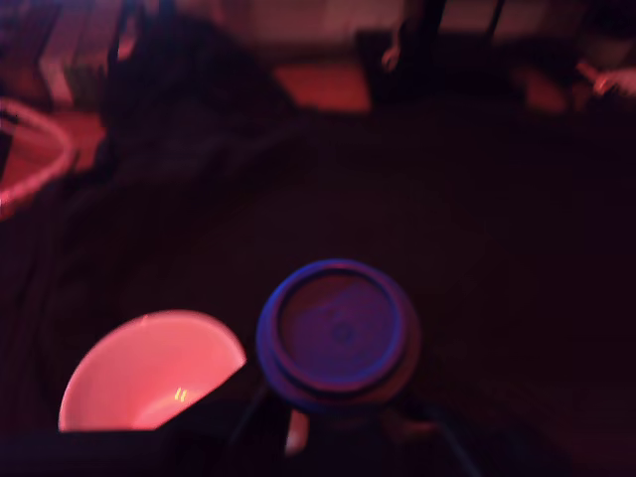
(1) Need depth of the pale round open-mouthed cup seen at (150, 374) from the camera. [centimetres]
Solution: From the lens, the pale round open-mouthed cup seen at (150, 374) is about 24.8 centimetres away.
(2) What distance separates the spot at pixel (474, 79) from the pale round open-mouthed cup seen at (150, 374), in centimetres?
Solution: A string stretched from the spot at pixel (474, 79) to the pale round open-mouthed cup seen at (150, 374) would measure 48.8 centimetres.
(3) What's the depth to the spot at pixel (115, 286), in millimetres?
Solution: The spot at pixel (115, 286) has a depth from the camera of 317 millimetres.
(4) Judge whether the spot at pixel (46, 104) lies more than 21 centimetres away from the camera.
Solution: yes
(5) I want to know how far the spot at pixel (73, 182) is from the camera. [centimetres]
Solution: Relative to the camera, the spot at pixel (73, 182) sits at a depth of 33.0 centimetres.
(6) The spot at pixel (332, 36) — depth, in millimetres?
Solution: The distance from the camera to the spot at pixel (332, 36) is 608 millimetres.
